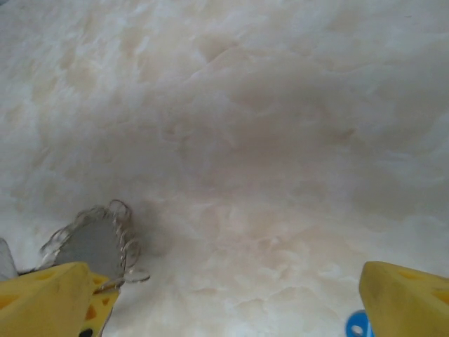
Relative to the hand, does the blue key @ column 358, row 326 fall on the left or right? Right
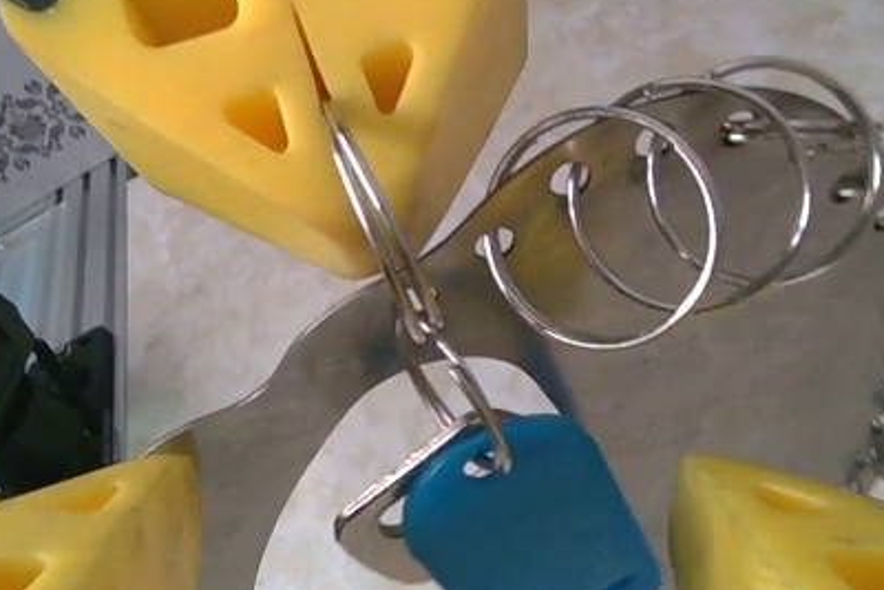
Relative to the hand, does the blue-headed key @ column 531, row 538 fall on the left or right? Right
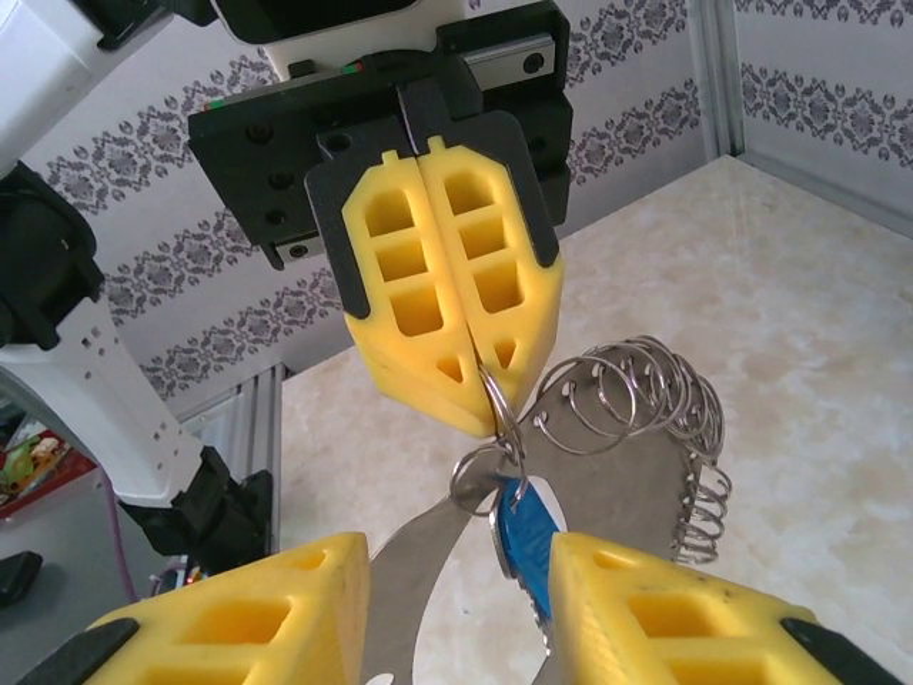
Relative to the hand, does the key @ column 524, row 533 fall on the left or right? Right
